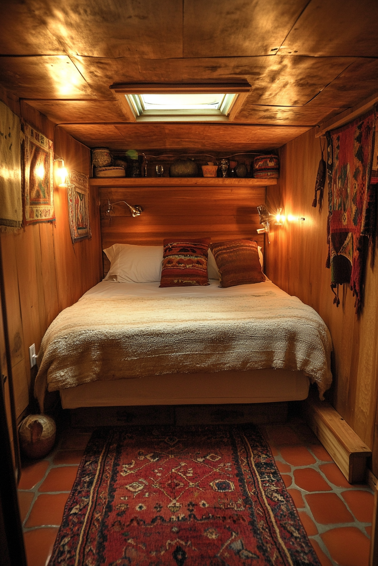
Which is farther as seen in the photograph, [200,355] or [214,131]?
[214,131]

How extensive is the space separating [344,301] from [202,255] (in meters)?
1.62

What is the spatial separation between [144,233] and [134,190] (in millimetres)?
459

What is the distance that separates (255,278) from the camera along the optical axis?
3383mm

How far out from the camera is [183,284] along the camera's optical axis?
11.0ft

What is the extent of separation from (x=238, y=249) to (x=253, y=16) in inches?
92.0

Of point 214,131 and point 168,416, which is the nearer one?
point 168,416

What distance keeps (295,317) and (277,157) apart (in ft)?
6.47

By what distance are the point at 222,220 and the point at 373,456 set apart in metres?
2.74

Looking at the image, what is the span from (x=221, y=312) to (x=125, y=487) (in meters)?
1.14

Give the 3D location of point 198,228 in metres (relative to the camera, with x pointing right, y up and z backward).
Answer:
(0.10, 0.60, -4.02)

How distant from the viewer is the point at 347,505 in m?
1.68

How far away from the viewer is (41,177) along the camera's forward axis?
229 centimetres

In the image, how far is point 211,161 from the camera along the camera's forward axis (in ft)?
12.8

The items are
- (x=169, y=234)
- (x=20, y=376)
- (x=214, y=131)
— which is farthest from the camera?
(x=169, y=234)

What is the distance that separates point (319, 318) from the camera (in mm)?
2352

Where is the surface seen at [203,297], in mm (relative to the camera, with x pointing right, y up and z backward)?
(117, -114, -2873)

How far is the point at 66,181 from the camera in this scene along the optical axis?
9.07 ft

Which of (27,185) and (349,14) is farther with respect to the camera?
(27,185)

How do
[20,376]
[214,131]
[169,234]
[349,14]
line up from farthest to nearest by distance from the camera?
[169,234]
[214,131]
[20,376]
[349,14]

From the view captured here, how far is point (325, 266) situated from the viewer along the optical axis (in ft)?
8.02

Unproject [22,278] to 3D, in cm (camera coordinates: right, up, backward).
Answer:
(-93, 2, -205)

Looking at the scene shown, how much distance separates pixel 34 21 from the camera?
49.7 inches
